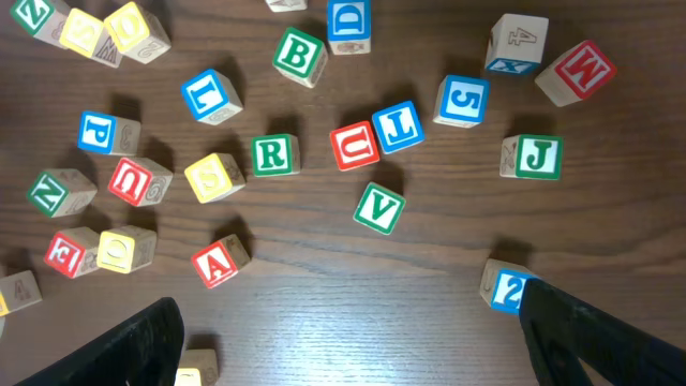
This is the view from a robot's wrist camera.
Forward distance along the gripper's axis, fingertips to the blue-faced cube at (351,20) (inches)?
=> 8.0
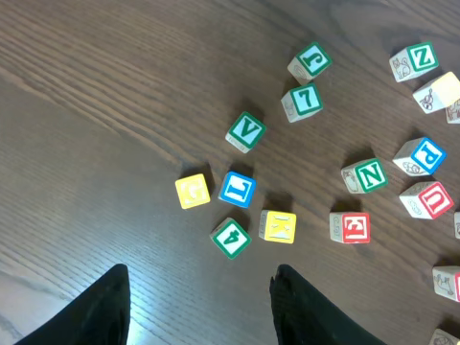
Forward distance along the gripper's axis, fingertips to the yellow cube at (193,193) (inches)?
=> 8.1
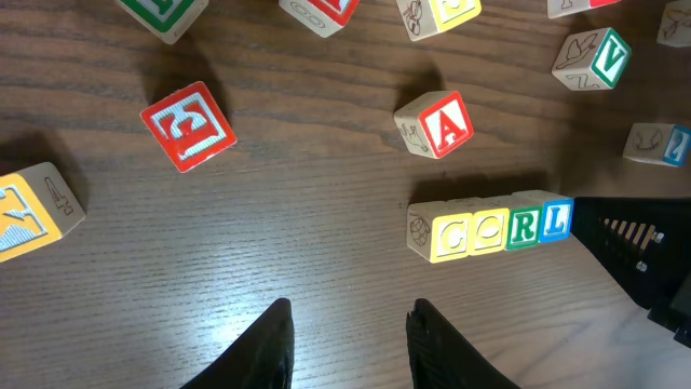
Forward distance along the gripper's axis, fingertips to the yellow block at (490,220) (inches)?
=> 4.9
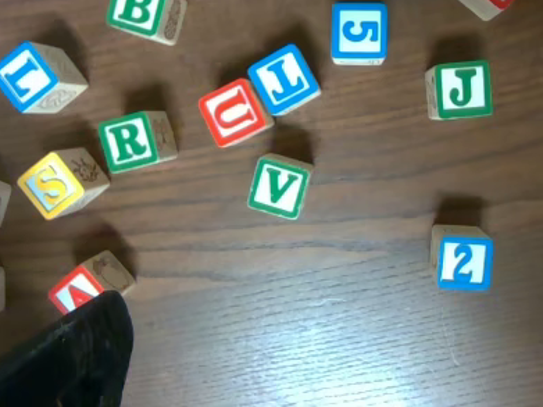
Forward distance along the gripper's axis, fingertips to the yellow block at (52,186) (inches)?
=> 6.0
